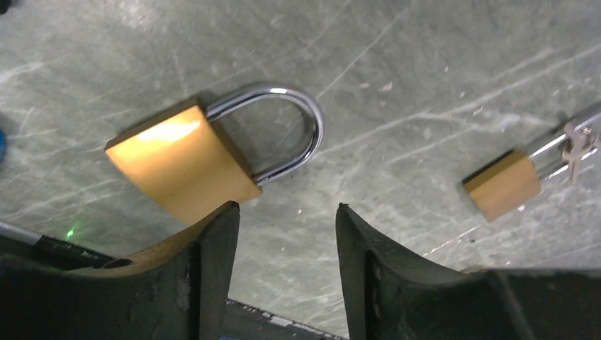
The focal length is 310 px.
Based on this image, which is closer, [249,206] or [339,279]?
[249,206]

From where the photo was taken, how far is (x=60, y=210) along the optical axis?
176 mm

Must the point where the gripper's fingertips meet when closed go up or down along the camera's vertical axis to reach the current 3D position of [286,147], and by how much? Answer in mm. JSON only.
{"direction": "up", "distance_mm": 31}

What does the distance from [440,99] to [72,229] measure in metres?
0.24

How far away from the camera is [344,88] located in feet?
0.52

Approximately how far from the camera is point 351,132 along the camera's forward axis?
180 mm

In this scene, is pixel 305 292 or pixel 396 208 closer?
pixel 396 208

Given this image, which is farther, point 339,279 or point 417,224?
point 339,279

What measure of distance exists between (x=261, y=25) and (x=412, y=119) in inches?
4.04

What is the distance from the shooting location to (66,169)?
159 mm

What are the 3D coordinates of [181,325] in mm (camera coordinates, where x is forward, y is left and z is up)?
(77, 30, -39)

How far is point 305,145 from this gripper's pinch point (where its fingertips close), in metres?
0.04

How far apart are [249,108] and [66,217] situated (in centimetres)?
13.1

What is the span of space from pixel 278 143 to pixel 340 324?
0.29 metres

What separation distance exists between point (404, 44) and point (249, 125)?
88 millimetres

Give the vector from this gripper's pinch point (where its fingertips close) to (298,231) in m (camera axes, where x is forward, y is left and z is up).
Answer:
(0.083, -0.005, -0.028)

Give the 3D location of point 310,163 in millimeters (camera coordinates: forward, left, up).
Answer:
(190, -6, 5)

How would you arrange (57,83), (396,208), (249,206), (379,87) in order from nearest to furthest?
(57,83), (379,87), (249,206), (396,208)

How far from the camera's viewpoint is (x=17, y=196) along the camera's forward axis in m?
0.16

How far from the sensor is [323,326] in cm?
36.7

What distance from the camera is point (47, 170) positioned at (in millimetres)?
157

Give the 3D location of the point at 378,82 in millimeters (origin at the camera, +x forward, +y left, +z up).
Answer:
(161, -42, 47)

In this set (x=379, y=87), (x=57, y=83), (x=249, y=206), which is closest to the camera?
(x=57, y=83)

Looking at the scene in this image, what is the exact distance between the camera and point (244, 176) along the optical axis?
0.539 ft

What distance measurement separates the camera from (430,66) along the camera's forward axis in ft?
0.53

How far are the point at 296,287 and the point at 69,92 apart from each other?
0.23m

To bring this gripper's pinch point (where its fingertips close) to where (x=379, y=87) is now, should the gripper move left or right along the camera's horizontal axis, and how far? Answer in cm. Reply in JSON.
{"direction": "right", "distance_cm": 4.9}
